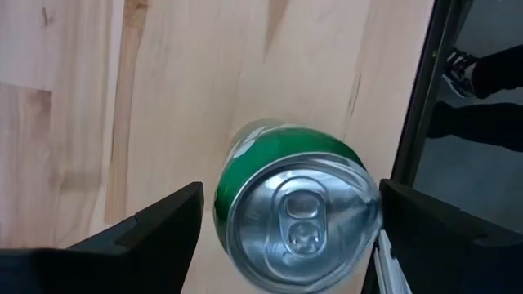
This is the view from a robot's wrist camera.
> Do you know how far the fingertips are from the can?
2 cm
